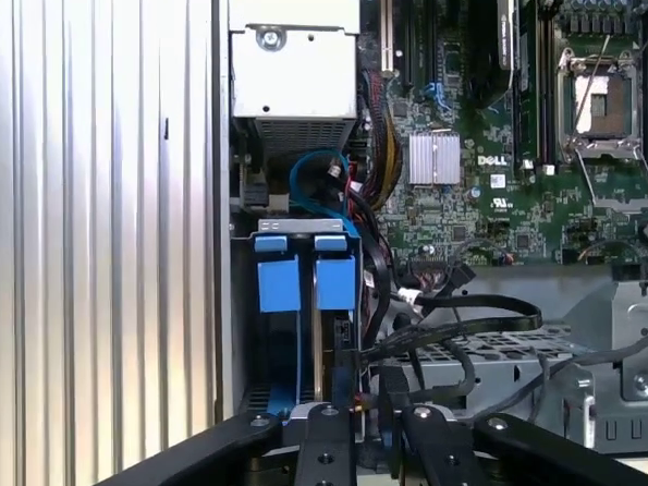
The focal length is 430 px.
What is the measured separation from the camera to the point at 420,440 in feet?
0.33

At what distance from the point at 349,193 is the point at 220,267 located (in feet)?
0.35

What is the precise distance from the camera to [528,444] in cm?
9.9

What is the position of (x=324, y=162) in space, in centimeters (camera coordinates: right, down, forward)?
(0.0, -5.5, 29.5)

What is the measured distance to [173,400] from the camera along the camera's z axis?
1.211 ft

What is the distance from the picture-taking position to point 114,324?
0.37 meters

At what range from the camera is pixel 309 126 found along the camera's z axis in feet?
0.76

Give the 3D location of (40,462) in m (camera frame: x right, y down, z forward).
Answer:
(-0.239, 0.185, 0.359)

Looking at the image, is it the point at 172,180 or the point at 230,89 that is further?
the point at 172,180

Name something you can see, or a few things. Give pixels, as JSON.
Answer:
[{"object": "dark cable", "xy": [452, 332]}]

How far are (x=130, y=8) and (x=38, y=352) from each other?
0.30 m

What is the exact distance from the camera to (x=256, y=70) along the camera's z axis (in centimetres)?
21.5

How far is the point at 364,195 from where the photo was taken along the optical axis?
12.14 inches

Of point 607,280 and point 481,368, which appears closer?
point 481,368

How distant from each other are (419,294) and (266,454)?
10.31 inches

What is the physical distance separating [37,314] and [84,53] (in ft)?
0.74

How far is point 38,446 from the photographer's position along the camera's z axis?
0.36 metres

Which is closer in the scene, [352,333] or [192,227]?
[352,333]
